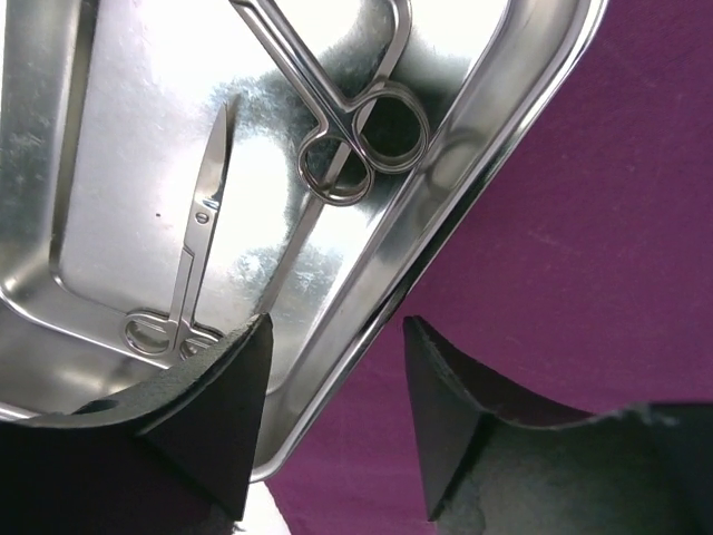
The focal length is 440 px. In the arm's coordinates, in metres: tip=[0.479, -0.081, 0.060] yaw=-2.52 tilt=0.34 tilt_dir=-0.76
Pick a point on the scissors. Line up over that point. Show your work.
Scissors: pixel (154, 334)
Where the gripper would land: (350, 262)
Offset right in the image ≈ -0.097 m
Offset up in the image ≈ -0.045 m
Image right, in the arm's axes = (cos(yaw), sin(yaw)) = (cos(-2.52), sin(-2.52)) = (-0.813, -0.582)
Image up, in the arm's axes = (-sin(yaw), cos(yaw)) = (0.582, -0.813)
Move = offset right * image right + offset up * image up = -0.097 * (-0.813, -0.582) + (-0.045) * (0.582, -0.813) = (0.053, 0.093) m
Goal = tip + move = (0.479, -0.081) + (0.053, 0.093) = (0.532, 0.012) m
Length of the move = sqrt(0.053^2 + 0.093^2) = 0.107 m
Lined up to begin with (within 0.02 m)? 0.107 >= 0.02, so no
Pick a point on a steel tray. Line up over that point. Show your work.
Steel tray: pixel (115, 86)
Where the gripper would land: (350, 262)
Offset right in the image ≈ -0.081 m
Offset up in the image ≈ 0.069 m
Image right, in the arm's axes = (cos(yaw), sin(yaw)) = (cos(-2.52), sin(-2.52)) = (-0.813, -0.582)
Image up, in the arm's axes = (-sin(yaw), cos(yaw)) = (0.582, -0.813)
Move = offset right * image right + offset up * image up = -0.081 * (-0.813, -0.582) + 0.069 * (0.582, -0.813) = (0.106, -0.009) m
Goal = tip + move = (0.479, -0.081) + (0.106, -0.009) = (0.585, -0.090) m
Length of the move = sqrt(0.106^2 + (-0.009)^2) = 0.106 m
Lined up to begin with (within 0.02 m)? 0.106 >= 0.02, so no
